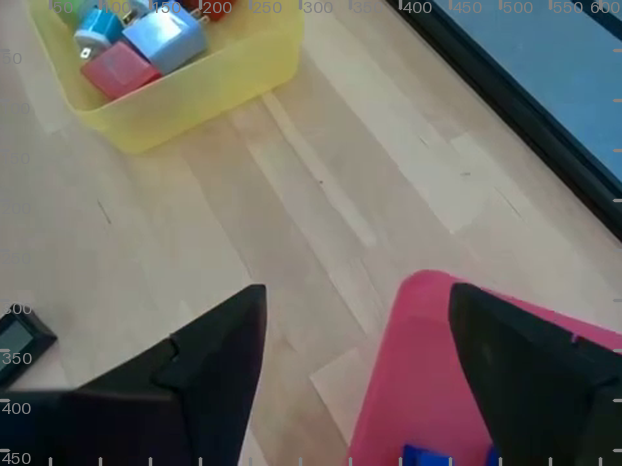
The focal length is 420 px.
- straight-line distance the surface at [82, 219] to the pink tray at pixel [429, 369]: 28.1 cm
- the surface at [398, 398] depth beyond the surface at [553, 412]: 20.4 cm
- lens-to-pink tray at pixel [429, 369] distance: 27.4 cm
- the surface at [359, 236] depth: 31.3 cm
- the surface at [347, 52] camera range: 38.0 cm
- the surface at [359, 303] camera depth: 29.4 cm
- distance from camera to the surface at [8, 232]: 33.1 cm
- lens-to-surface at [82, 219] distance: 33.2 cm
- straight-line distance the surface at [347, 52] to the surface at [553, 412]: 36.9 cm
